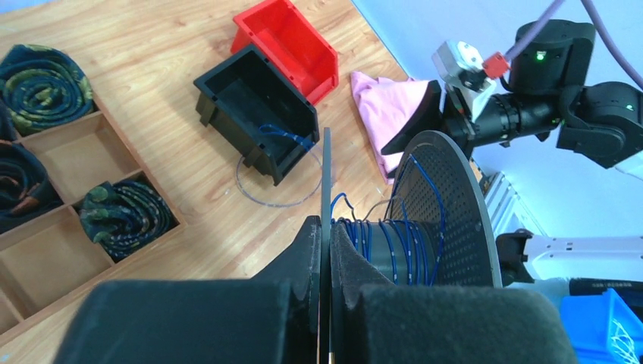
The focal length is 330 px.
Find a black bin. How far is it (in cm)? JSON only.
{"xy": [249, 98], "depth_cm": 55.1}
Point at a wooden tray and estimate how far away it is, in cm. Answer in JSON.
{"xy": [52, 259], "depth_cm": 36.8}
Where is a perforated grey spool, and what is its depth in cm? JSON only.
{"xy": [469, 265], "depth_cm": 13.3}
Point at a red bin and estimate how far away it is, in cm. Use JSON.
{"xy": [275, 28], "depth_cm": 60.3}
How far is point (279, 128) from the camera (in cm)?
56.3
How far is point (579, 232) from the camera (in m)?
0.82
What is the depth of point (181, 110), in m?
0.49
